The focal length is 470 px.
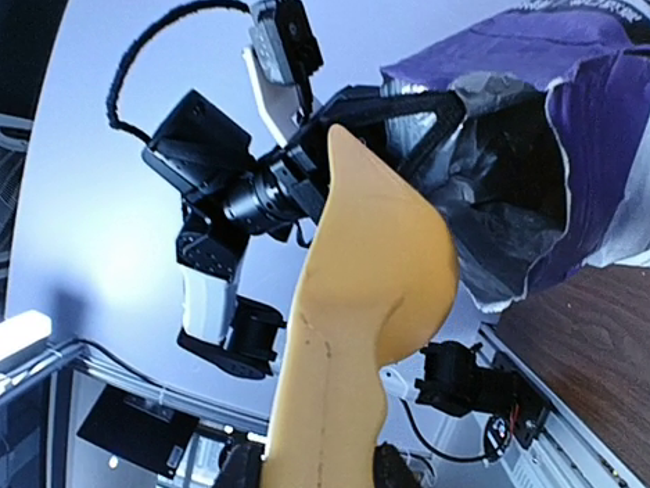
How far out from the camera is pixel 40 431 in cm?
332.4

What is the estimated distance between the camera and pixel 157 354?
832 millimetres

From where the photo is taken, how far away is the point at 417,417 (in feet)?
2.690

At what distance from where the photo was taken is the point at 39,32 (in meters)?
2.320

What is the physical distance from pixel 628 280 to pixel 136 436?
922 mm

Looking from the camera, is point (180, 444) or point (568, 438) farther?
point (180, 444)

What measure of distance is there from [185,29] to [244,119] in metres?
0.201

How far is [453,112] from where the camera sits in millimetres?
241

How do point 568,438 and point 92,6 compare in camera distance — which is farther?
point 92,6

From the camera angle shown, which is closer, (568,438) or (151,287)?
(568,438)

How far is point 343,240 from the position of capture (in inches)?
4.63

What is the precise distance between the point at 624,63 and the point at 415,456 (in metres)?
0.848

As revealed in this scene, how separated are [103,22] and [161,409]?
80.2 cm

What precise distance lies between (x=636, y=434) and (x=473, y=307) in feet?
1.558

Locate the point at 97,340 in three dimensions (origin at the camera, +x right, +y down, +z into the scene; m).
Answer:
(-0.440, 0.193, 0.832)

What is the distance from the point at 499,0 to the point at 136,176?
0.731 metres

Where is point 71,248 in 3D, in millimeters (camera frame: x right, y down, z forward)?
(-479, 15, 803)

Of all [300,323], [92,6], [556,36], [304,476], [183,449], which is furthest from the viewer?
[183,449]

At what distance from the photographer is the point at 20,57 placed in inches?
87.79

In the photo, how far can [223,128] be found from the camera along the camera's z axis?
0.323 m

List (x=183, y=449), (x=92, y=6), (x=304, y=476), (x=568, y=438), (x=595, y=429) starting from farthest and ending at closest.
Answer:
(x=183, y=449) > (x=92, y=6) > (x=568, y=438) > (x=595, y=429) > (x=304, y=476)

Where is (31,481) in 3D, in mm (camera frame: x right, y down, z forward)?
(-2537, 2139, 3215)

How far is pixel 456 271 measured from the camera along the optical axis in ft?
0.421
